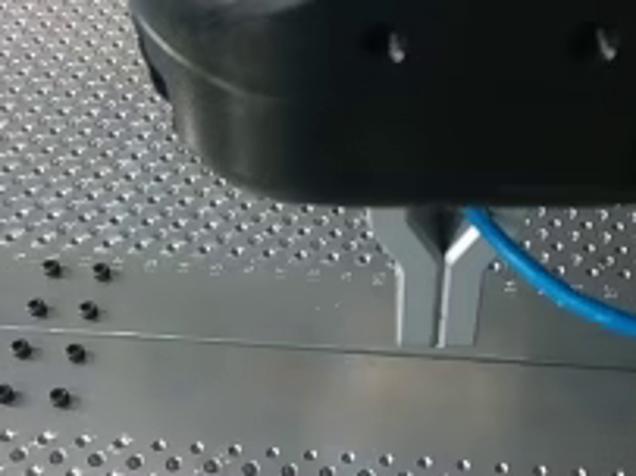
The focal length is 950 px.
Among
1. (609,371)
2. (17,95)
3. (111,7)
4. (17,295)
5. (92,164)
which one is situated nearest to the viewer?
(609,371)

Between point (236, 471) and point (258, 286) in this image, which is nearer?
point (236, 471)

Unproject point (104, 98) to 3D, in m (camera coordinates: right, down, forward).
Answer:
(-0.152, -0.099, 0.696)

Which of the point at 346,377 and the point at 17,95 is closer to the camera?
the point at 346,377

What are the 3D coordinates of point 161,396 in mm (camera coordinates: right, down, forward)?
(-85, 86, 522)

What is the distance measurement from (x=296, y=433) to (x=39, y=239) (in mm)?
216

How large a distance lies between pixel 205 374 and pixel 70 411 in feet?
0.241

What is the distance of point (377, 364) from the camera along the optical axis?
532 millimetres

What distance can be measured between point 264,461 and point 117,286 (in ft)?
0.499

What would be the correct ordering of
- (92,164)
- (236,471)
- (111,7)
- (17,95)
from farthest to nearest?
1. (111,7)
2. (17,95)
3. (92,164)
4. (236,471)

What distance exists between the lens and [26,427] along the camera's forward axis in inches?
20.08

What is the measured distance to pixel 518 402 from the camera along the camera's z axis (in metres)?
0.513

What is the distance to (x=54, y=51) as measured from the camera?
0.733 meters

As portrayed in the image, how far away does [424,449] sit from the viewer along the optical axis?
1.625 ft

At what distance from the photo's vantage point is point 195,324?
555 mm

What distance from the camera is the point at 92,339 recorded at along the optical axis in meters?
0.548

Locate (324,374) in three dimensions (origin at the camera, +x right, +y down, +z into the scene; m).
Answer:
(0.003, 0.076, 0.529)

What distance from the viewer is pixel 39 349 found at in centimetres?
54.4

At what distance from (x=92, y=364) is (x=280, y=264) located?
0.126m

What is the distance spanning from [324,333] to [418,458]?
0.315 feet

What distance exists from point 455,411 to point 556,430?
54 mm

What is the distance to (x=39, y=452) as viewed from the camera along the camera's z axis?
500 millimetres

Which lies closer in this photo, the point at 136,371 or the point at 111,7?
the point at 136,371
